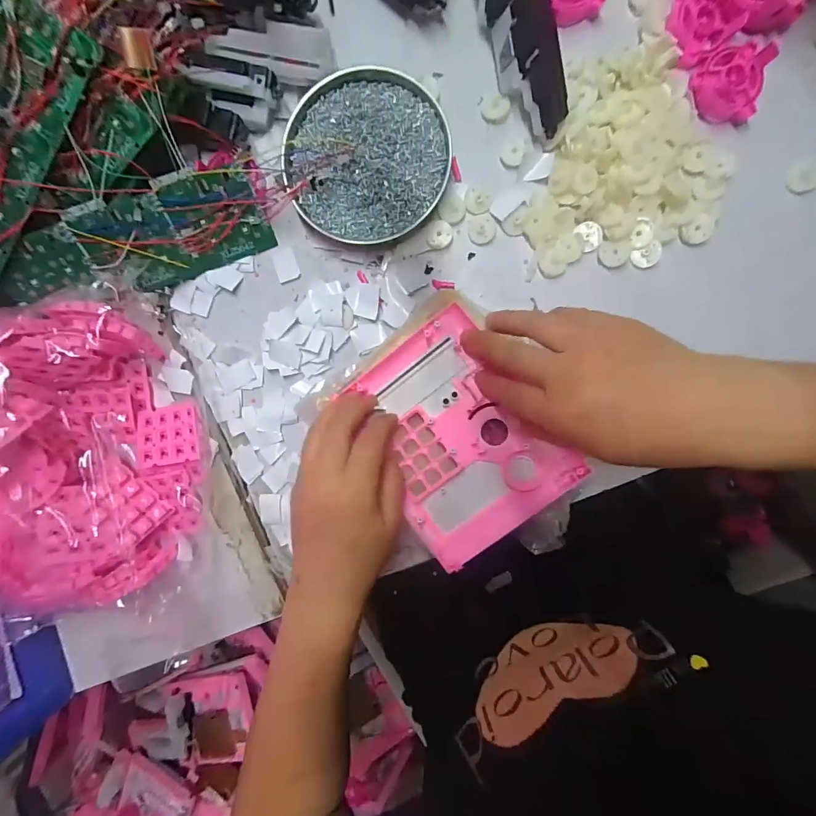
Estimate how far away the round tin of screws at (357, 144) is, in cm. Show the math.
Opposite edges: (367, 65), (367, 246)
True span ≈ 15.2 cm
Span in pixels = 246 − 65 = 181 px
Focal length ≈ 400 px
Depth = focal length × true span ÷ span in pixels = 400 × 15.2 ÷ 181 = 33.6 cm
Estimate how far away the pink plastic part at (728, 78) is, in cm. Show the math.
Opposite edges: (774, 41), (703, 120)
True span ≈ 8.1 cm
Span in pixels = √((774 − 703)² + (120 − 41)²) = 106 px
Depth = focal length × true span ÷ span in pixels = 400 × 8.1 ÷ 106 = 30.6 cm
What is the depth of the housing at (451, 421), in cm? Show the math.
Opposite edges: (389, 347), (524, 524)
True span ≈ 17.2 cm
Span in pixels = √((524 − 389)² + (524 − 347)²) = 223 px
Depth = focal length × true span ÷ span in pixels = 400 × 17.2 ÷ 223 = 30.9 cm
